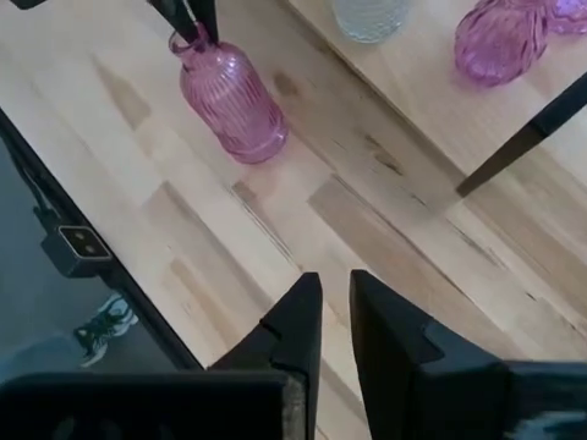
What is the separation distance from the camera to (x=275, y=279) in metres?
0.38

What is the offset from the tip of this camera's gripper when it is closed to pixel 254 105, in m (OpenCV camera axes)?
(-0.043, -0.112, 0.215)

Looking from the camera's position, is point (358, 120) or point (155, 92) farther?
point (155, 92)

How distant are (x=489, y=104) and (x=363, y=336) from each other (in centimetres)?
29.4

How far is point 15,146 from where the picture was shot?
0.46 m

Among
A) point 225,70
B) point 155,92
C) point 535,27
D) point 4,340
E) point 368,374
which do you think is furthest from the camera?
point 4,340

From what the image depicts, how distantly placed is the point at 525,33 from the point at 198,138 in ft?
0.98

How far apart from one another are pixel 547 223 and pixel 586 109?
10.6 centimetres

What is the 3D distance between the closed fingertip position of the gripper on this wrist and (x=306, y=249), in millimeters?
269

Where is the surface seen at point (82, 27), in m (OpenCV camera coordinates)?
(-0.247, -0.225, 0.460)

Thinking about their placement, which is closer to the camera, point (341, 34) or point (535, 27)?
point (535, 27)

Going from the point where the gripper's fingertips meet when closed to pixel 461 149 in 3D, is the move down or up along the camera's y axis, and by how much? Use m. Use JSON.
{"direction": "up", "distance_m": 0.075}

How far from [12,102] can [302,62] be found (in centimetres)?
35.0

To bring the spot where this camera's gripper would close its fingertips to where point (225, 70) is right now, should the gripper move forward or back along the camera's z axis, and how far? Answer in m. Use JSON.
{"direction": "forward", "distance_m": 0.188}

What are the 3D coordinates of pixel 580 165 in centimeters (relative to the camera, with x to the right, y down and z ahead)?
(24.7, -4.7, 33.7)

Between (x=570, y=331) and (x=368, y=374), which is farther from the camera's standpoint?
(x=570, y=331)

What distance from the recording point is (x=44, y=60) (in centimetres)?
46.6

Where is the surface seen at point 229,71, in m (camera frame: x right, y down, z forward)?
(-0.048, -0.112, 0.298)

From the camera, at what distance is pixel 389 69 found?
335 millimetres

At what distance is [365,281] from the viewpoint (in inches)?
3.74

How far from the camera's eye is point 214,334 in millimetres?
387

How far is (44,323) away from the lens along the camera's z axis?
1.40 meters

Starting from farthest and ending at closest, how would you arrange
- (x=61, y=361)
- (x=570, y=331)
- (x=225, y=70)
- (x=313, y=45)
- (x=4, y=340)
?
1. (x=4, y=340)
2. (x=61, y=361)
3. (x=313, y=45)
4. (x=570, y=331)
5. (x=225, y=70)

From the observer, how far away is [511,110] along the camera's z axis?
0.31 meters

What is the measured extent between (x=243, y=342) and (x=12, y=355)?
1.73 metres

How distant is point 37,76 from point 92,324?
108.3 centimetres

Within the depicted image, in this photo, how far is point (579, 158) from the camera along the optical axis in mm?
338
